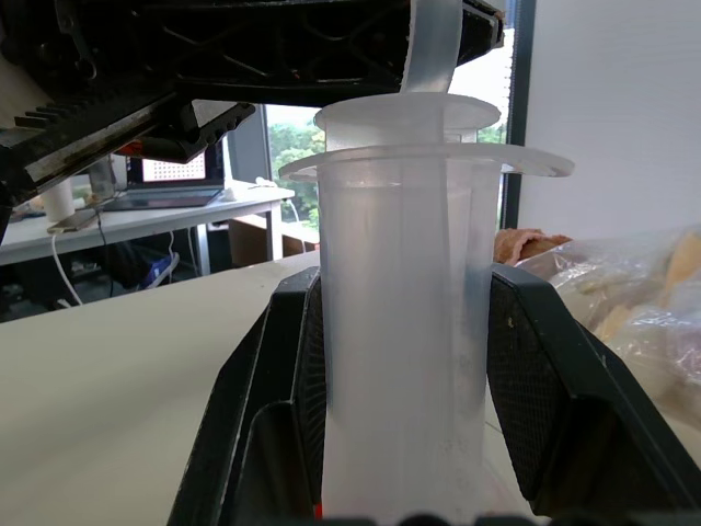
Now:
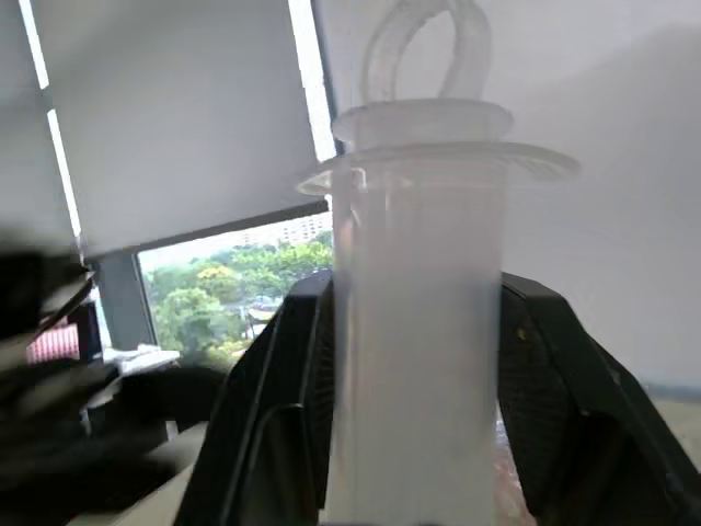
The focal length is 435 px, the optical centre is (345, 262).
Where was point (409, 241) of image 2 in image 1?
moved
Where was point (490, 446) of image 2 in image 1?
on the gripper
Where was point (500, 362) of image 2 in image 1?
on the gripper
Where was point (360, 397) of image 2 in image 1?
moved
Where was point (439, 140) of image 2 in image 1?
moved
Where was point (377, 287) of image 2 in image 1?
moved
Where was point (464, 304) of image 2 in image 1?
moved
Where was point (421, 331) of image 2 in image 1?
moved
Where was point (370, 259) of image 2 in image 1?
moved
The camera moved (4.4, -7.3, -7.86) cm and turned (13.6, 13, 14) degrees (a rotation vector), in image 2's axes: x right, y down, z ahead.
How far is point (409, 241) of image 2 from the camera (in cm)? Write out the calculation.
Same point in image 1: it moved, so can't triangulate
Depth by eye ≈ 8.1 cm
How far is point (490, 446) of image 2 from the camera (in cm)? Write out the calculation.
Same point in image 1: it moves with the camera, so can't triangulate
Depth by eye ≈ 8.6 cm
